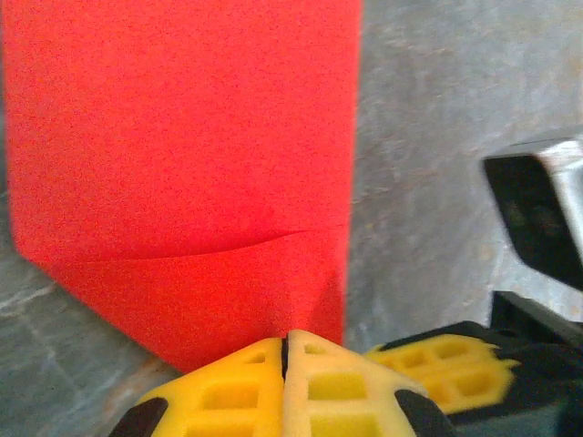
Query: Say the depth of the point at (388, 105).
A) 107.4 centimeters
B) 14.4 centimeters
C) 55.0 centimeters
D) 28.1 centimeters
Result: B) 14.4 centimeters
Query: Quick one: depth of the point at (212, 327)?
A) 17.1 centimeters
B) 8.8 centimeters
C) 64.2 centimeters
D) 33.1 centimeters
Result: B) 8.8 centimeters
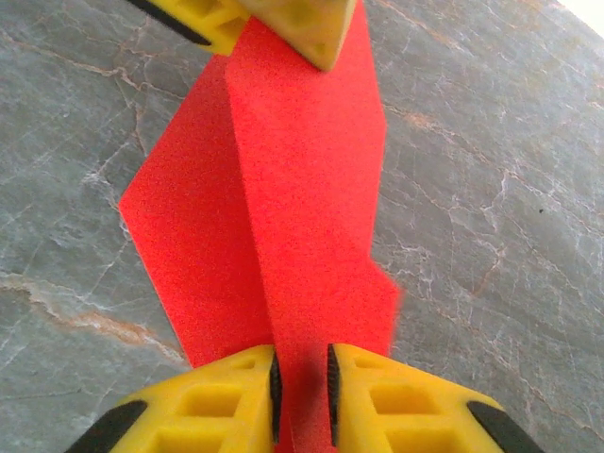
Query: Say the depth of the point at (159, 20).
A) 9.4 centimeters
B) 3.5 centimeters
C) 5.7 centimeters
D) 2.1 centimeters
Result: A) 9.4 centimeters
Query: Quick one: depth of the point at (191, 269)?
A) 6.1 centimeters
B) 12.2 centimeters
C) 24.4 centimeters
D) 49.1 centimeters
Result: B) 12.2 centimeters
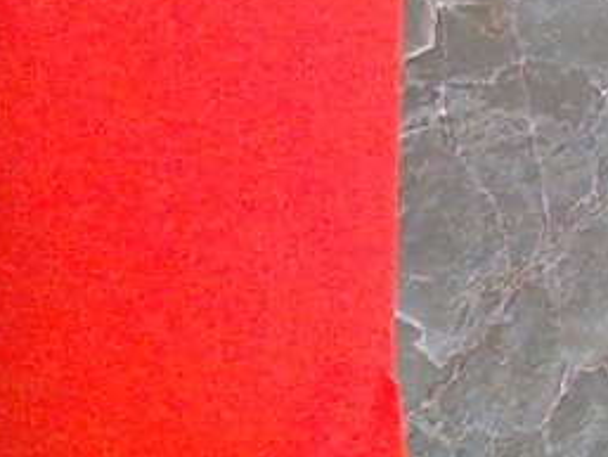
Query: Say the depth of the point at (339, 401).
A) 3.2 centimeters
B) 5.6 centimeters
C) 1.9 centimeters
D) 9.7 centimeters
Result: D) 9.7 centimeters
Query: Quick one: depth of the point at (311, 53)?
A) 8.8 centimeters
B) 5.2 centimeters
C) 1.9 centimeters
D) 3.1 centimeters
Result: A) 8.8 centimeters
